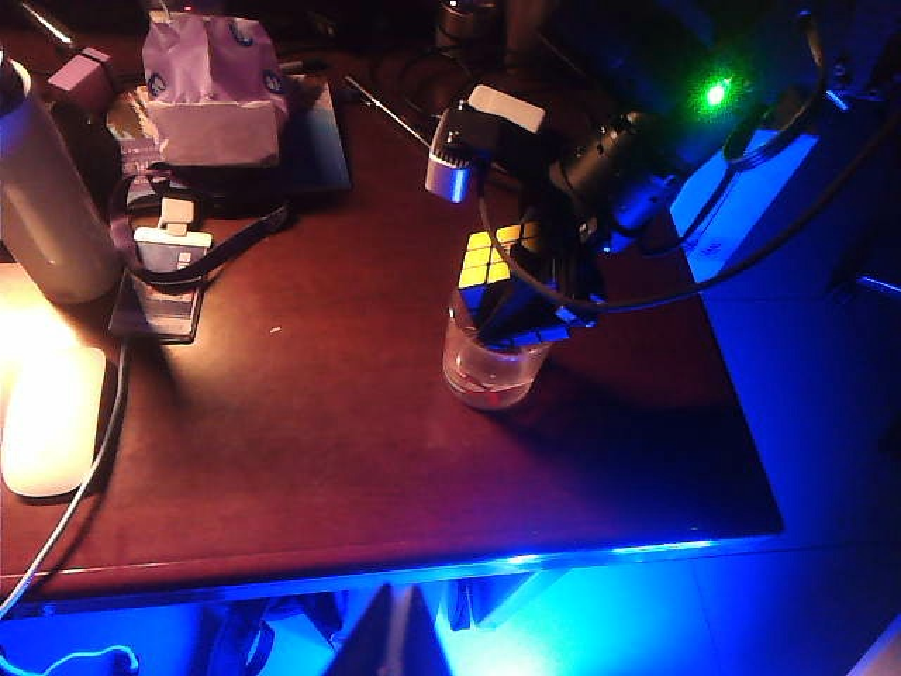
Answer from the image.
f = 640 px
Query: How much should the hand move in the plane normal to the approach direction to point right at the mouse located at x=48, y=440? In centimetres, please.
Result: In the gripper frame, pointing the fingers straight at the mouse located at x=48, y=440 calls for a shift of 27.6 centimetres to the left and 19.3 centimetres down.
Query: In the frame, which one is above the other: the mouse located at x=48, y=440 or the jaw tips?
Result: The mouse located at x=48, y=440 appears above the jaw tips in the frame.
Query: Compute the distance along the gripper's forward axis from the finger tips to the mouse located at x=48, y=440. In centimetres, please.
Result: I'd say 28.3 centimetres.
